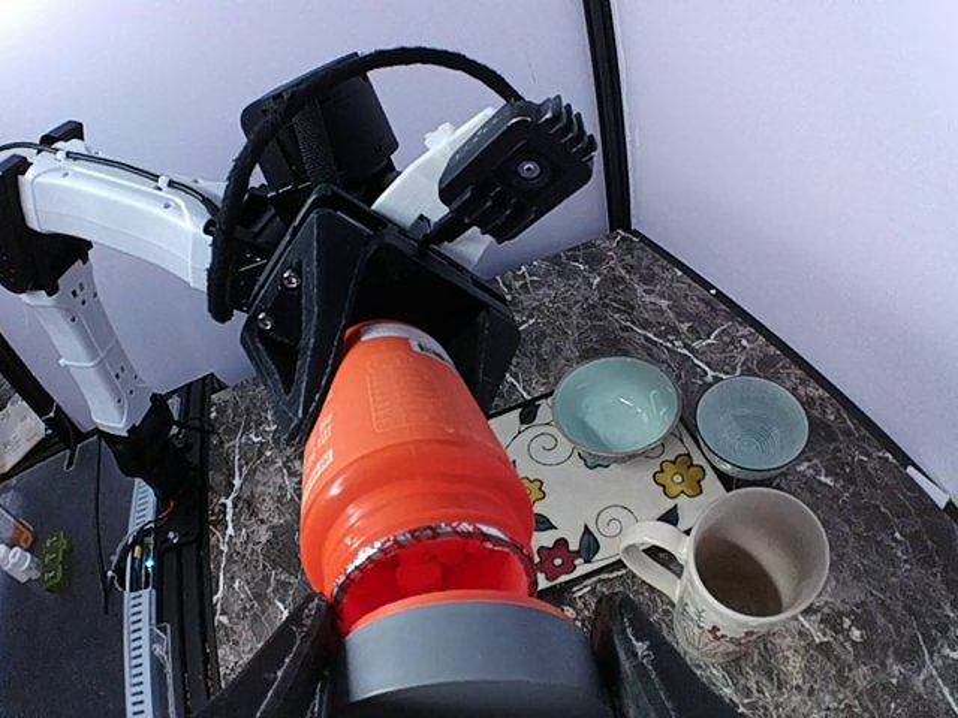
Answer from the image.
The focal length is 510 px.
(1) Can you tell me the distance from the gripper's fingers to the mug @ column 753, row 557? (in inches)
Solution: 12.9
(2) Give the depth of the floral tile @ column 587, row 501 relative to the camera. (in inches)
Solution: 18.0
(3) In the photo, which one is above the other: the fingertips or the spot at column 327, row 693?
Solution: the fingertips
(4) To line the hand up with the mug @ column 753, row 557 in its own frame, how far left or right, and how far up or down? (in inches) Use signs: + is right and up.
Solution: (8.4, -7.2)
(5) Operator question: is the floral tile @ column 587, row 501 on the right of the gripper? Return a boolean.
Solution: true
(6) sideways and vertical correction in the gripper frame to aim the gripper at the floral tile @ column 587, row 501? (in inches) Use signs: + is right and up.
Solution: (4.4, -9.0)
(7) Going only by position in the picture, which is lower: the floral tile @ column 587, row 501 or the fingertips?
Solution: the fingertips
